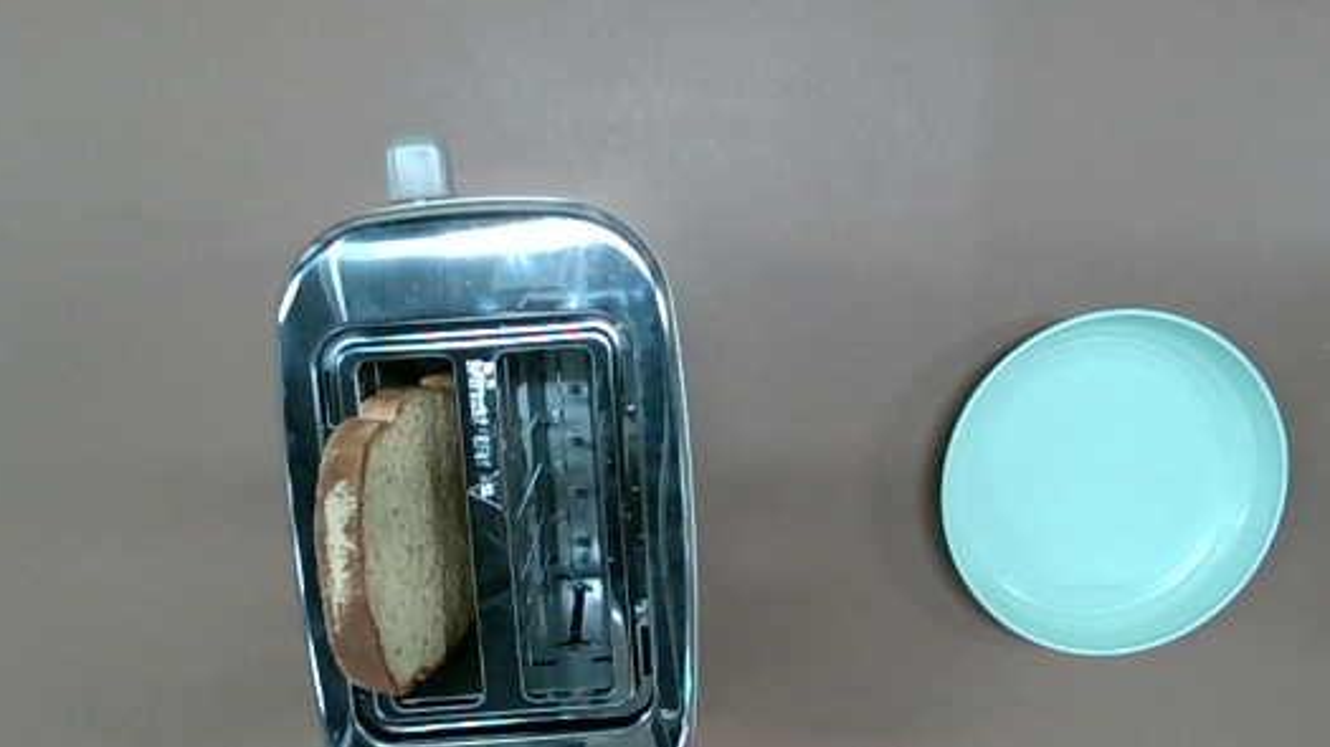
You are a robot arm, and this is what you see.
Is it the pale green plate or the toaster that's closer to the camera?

the toaster

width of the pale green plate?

19.5 centimeters

